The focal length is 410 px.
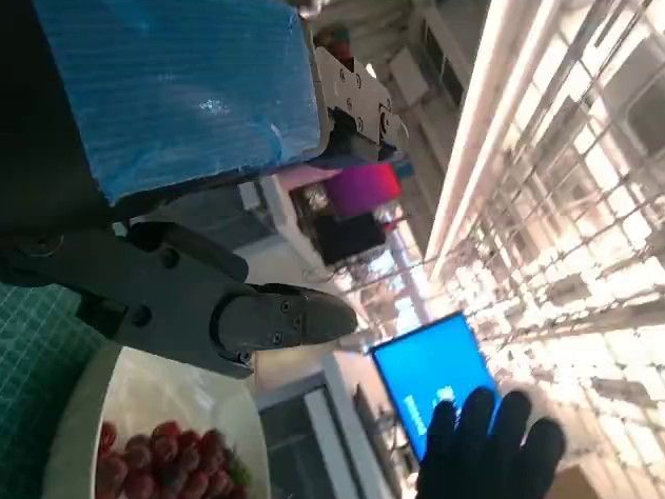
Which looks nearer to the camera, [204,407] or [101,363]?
[101,363]

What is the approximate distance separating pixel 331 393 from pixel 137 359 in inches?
36.53

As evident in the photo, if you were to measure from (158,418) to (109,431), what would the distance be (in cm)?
9.3

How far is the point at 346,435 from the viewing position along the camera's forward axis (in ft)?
3.879

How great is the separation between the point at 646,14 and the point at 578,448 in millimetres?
4831

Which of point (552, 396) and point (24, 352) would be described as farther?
point (552, 396)

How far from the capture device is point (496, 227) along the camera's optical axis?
5.412m

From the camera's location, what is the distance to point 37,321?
0.278m

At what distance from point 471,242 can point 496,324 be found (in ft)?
3.771

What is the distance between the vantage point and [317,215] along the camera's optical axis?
1.932 m

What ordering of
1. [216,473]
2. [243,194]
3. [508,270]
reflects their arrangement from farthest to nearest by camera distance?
[508,270] → [243,194] → [216,473]

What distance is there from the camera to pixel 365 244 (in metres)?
1.877

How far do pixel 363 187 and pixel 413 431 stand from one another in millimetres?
975

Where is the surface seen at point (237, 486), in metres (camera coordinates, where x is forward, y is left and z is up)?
(0.332, 0.077, -0.193)

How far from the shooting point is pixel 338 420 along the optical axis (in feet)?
3.957

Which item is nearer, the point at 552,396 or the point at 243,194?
the point at 243,194

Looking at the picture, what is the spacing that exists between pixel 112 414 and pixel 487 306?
5657mm

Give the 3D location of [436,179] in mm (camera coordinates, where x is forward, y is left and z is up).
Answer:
(5315, -1341, 900)

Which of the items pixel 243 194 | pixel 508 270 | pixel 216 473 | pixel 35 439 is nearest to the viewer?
pixel 35 439

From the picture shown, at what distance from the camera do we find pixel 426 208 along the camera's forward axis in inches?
209.61

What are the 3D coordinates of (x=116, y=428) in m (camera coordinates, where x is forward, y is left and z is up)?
(0.303, 0.160, -0.133)

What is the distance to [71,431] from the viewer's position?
232 mm

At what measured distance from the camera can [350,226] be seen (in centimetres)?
189.8
